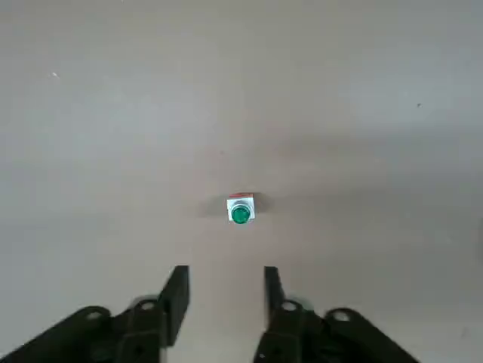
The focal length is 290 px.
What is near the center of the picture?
A small white block with a green button-like top

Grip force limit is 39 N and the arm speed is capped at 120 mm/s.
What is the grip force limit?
The grip force limit is 39 N.

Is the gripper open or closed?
It's open

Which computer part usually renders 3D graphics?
The graphics card (GPU)

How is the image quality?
It is slightly soft and grainy, with dim, diffuse lighting.

